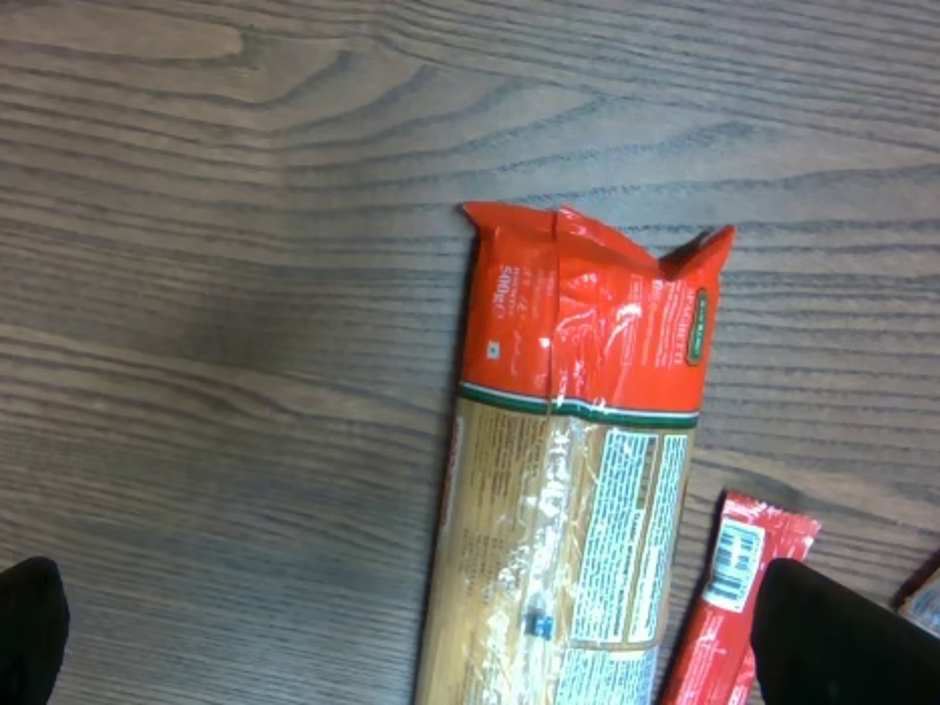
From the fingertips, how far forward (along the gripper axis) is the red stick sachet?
11.9 centimetres

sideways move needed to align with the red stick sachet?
right 13.7 centimetres

